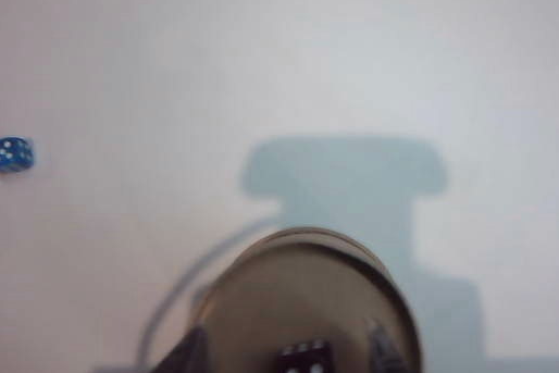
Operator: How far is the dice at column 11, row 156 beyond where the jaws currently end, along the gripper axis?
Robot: 10 cm
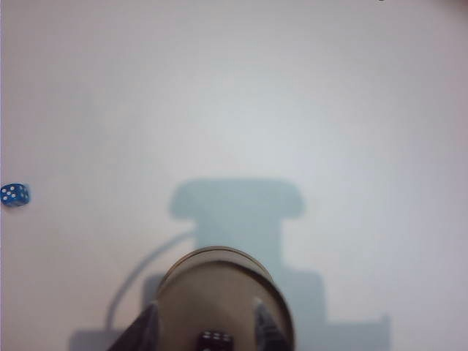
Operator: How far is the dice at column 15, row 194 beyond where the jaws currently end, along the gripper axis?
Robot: 10 cm
